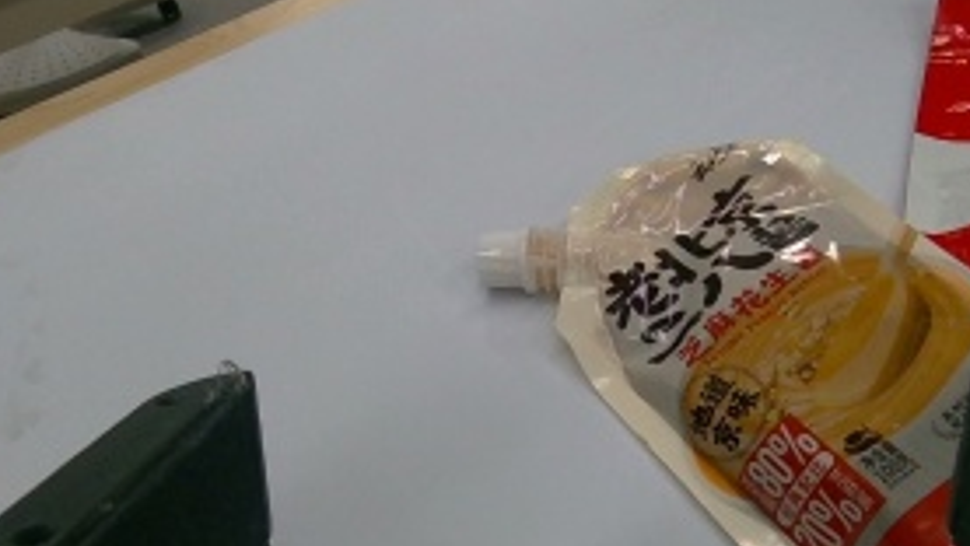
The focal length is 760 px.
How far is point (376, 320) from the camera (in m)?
0.243
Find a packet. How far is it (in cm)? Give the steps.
Position in the image: (779, 330)
Edge pixels: (686, 486), (941, 250)
Size in the image = √((941 − 686)² + (486 − 250)²) = 347 px
Actual size ≈ 8.7 cm
Distance = focal length × actual size ÷ size in the image = 760 × 8.7 ÷ 347 = 19.1 cm
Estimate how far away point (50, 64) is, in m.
1.574
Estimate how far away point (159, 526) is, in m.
0.071
